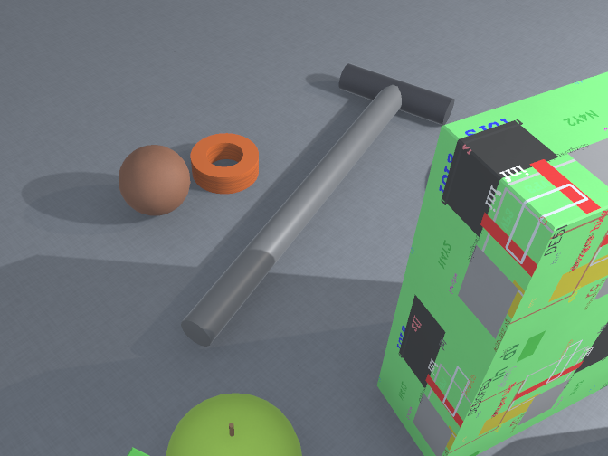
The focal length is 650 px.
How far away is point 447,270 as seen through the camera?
1.022ft

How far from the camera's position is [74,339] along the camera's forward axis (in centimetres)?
44.7

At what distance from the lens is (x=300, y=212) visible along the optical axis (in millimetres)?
510

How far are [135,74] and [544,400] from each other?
0.495 m

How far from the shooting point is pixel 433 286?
0.327 meters

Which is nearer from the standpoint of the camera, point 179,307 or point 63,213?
point 179,307

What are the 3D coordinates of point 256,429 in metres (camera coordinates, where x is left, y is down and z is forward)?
(0.025, 0.104, 0.337)

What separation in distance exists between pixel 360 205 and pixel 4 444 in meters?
0.318

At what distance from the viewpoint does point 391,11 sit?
78.1 centimetres

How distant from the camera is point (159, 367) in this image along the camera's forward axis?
43.6cm

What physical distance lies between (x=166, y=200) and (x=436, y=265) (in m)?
0.253

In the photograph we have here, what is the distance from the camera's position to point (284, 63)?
0.695 meters

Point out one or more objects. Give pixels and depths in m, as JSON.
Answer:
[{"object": "hammer", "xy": [312, 194], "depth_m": 0.524}, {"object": "ball", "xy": [154, 180], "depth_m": 0.492}]

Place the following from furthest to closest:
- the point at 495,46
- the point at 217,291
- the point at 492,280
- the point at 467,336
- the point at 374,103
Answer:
the point at 495,46, the point at 374,103, the point at 217,291, the point at 467,336, the point at 492,280

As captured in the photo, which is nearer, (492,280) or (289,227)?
(492,280)

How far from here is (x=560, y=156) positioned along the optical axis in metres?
0.267

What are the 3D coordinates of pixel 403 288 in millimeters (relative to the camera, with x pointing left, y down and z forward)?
(-54, 33, 356)

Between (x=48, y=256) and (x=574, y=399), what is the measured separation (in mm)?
387
